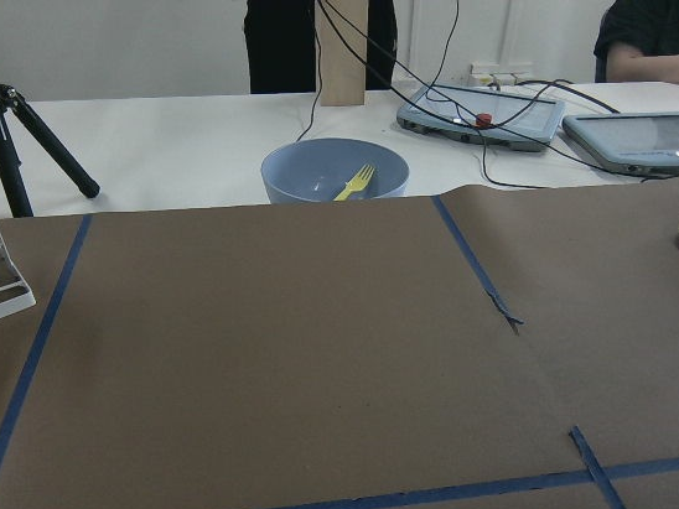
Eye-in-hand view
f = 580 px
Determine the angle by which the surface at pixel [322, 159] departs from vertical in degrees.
36°

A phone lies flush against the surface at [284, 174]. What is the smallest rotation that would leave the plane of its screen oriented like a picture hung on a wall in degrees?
28°

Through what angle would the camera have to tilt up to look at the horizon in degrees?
34°

